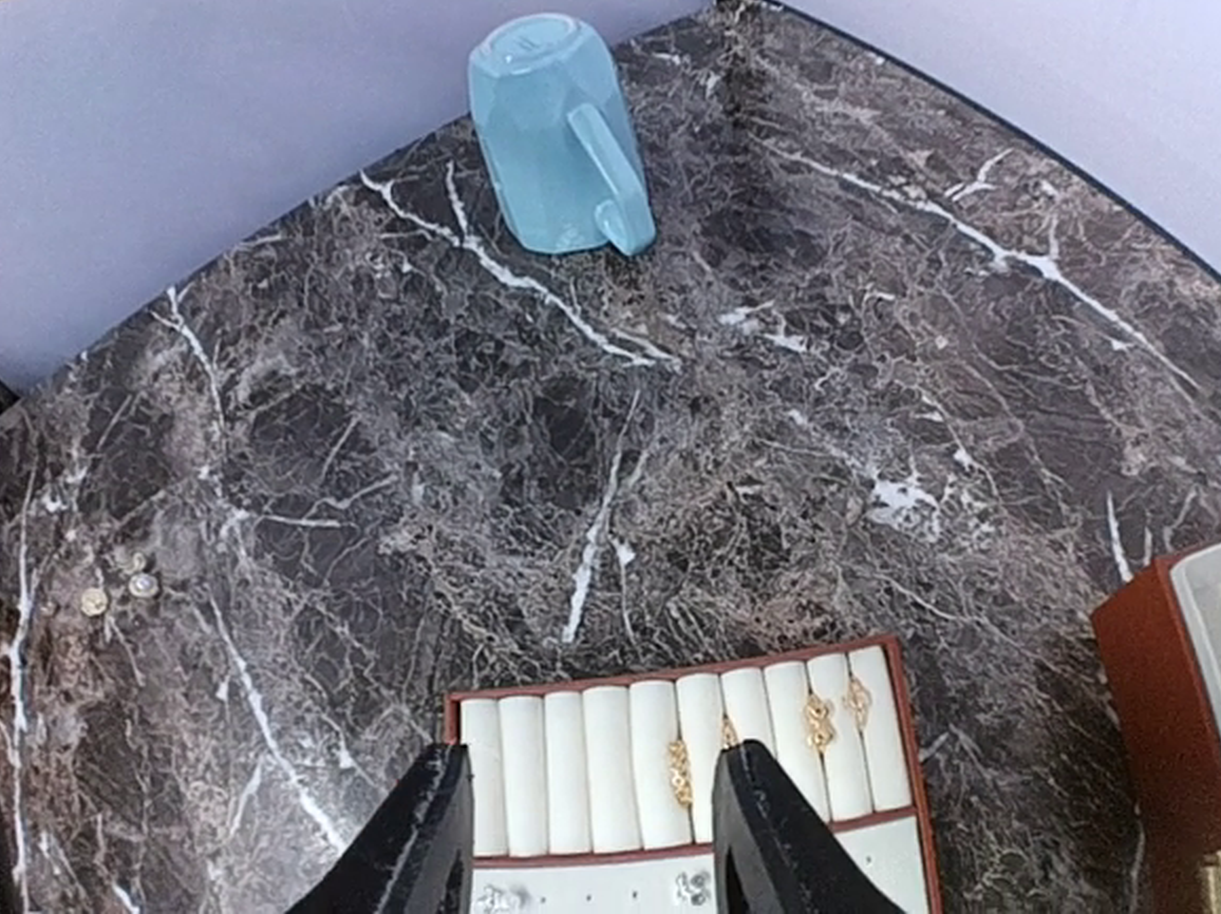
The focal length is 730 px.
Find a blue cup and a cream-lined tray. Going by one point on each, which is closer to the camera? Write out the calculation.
Blue cup: at (548, 100), depth ≈ 31.1 cm
Cream-lined tray: at (594, 771), depth ≈ 21.5 cm
Compare the depths: 21.5 < 31.1
Closer: cream-lined tray
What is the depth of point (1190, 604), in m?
0.164
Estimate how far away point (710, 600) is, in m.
0.263
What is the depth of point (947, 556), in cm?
25.2
